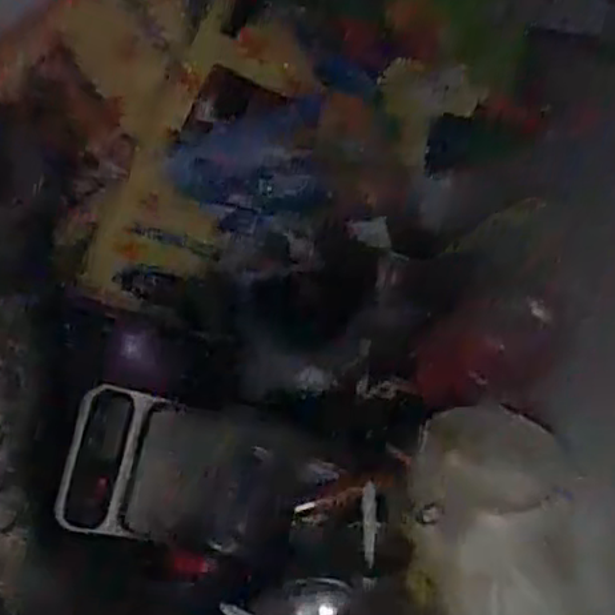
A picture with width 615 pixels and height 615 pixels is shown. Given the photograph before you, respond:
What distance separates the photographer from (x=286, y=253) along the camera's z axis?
74.7 centimetres

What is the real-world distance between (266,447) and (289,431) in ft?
0.08

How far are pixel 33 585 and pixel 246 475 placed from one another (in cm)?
21.9

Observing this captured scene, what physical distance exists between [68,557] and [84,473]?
0.08 m

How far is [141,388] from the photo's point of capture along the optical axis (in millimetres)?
759

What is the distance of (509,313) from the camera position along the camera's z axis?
71.5 cm

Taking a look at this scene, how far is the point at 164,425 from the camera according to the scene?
759mm

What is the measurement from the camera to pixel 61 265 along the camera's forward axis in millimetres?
703

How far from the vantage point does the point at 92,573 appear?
75.9cm

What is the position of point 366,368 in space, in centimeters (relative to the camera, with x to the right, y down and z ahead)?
(5.2, 5.3, 76.4)

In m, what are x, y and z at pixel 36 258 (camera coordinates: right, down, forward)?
(-0.215, -0.038, 0.696)

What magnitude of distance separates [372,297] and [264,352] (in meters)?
0.11

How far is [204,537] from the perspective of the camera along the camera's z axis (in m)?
0.75

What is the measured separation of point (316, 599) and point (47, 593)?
25.1 centimetres

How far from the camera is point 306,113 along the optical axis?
26.63 inches

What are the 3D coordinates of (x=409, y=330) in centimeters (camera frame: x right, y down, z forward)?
(8.7, 2.1, 75.0)

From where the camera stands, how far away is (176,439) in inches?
29.93

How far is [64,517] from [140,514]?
0.216ft
